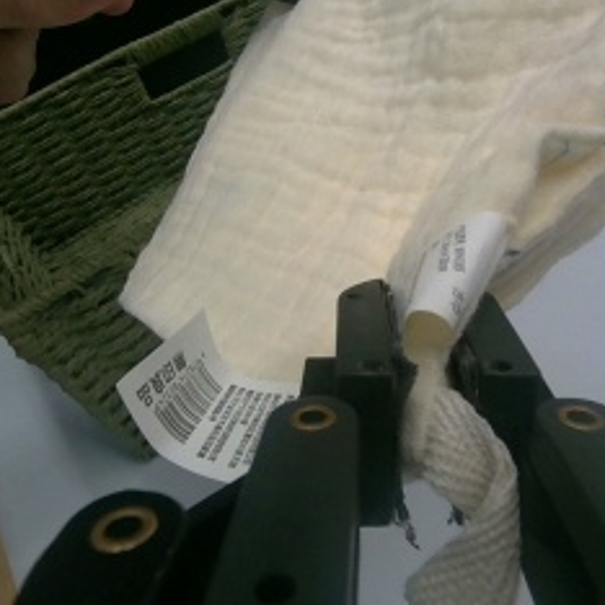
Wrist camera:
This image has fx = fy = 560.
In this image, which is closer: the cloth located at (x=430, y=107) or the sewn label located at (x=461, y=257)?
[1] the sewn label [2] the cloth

1

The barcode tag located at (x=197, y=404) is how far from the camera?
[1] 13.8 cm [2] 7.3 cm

1

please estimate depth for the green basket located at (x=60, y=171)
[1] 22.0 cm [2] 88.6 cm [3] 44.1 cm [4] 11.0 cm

3

